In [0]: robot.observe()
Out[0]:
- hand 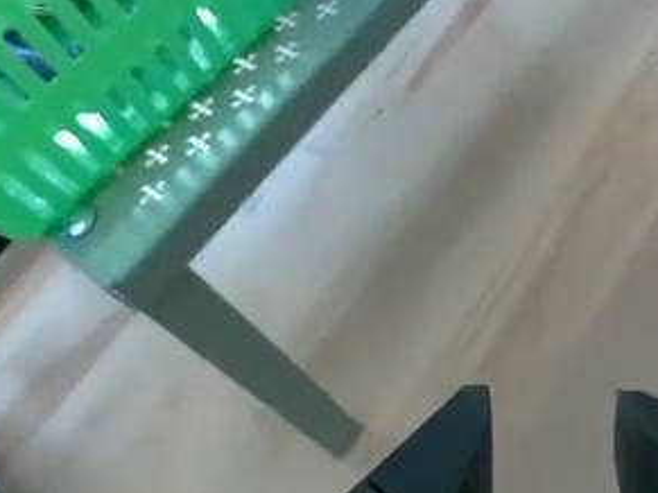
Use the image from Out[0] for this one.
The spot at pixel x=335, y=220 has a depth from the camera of thirteen inches.
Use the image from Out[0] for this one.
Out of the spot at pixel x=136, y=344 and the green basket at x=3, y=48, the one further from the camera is the spot at pixel x=136, y=344.
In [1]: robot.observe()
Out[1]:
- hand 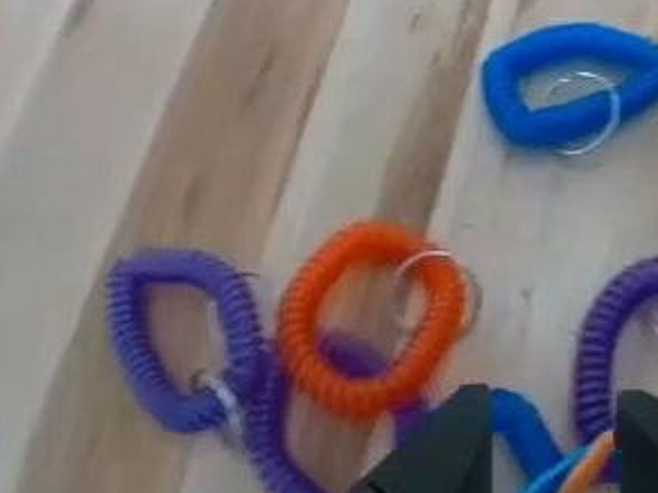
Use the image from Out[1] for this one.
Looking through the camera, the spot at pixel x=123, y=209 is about nine inches away.
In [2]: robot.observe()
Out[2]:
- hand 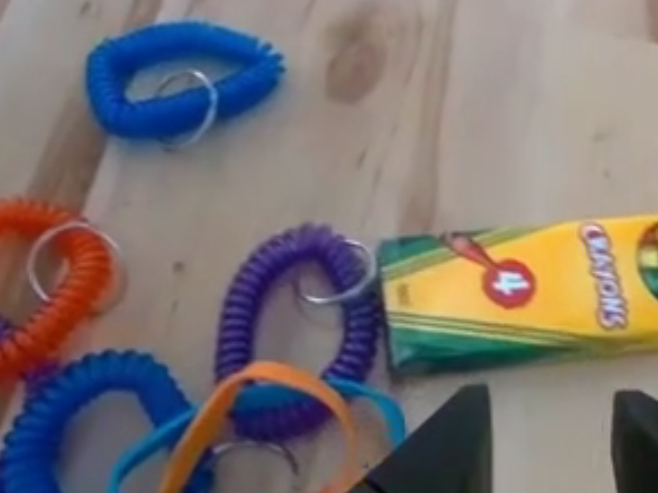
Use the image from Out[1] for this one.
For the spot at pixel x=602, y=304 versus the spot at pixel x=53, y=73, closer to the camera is the spot at pixel x=602, y=304.
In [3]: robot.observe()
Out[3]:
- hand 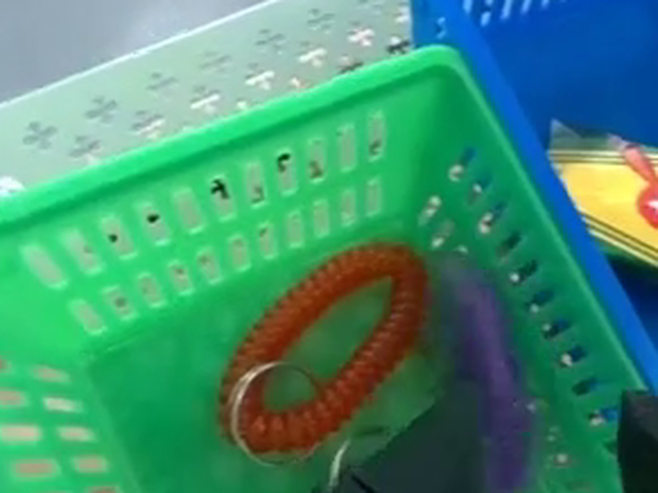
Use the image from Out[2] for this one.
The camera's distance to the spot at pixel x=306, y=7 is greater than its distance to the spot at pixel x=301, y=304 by two inches.
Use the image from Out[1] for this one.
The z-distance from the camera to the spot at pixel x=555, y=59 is eight inches.
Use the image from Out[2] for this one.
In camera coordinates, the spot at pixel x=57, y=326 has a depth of eight inches.
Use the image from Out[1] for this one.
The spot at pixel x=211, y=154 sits nine inches from the camera.
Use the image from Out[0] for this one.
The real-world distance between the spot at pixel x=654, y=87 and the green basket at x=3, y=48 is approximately ten inches.
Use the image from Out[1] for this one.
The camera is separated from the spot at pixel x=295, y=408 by eight inches.
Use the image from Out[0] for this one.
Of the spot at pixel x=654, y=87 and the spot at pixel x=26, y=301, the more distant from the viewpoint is the spot at pixel x=26, y=301.
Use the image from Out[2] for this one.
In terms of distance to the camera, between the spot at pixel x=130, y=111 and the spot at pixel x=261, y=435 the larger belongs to the spot at pixel x=130, y=111.
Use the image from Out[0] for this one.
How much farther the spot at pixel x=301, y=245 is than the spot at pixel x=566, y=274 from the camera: two inches.
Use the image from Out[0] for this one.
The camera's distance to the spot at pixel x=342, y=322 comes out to twelve inches.
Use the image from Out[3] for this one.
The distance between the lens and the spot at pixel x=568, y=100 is eight inches.
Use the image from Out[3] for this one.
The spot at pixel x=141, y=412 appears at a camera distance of seven inches.
